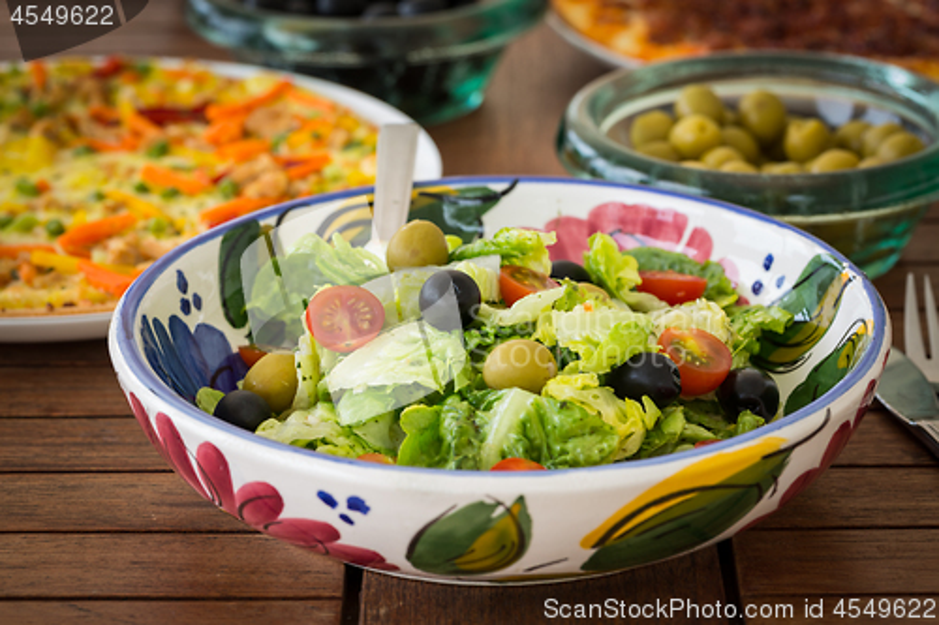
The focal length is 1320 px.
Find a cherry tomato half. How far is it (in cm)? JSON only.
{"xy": [344, 318], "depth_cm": 47.6}
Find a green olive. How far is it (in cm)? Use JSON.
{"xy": [519, 366], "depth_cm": 45.1}
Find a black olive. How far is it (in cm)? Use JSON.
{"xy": [646, 378], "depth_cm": 45.0}
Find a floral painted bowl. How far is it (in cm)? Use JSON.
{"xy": [509, 505], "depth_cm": 38.4}
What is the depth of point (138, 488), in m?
0.512
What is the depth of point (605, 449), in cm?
42.8
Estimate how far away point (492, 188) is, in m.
0.575
